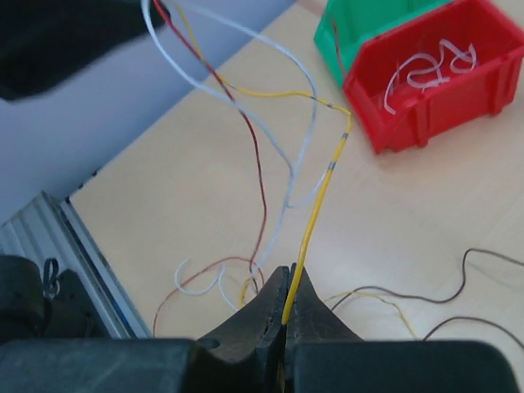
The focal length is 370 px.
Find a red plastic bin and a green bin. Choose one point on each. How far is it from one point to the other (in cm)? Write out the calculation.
Red plastic bin: pixel (475, 93), depth ≈ 39.1 cm
Green bin: pixel (362, 18), depth ≈ 52.7 cm
Offset in the image plane ≈ 18.5 cm
Depth offset = 52.7 - 39.1 = 13.6 cm
Straight-line distance = √(offset in the image plane² + depth offset²) = √(18.5² + 13.6²) = 23.0 cm
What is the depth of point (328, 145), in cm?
47.9
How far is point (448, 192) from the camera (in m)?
0.399
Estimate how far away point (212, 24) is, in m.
0.637
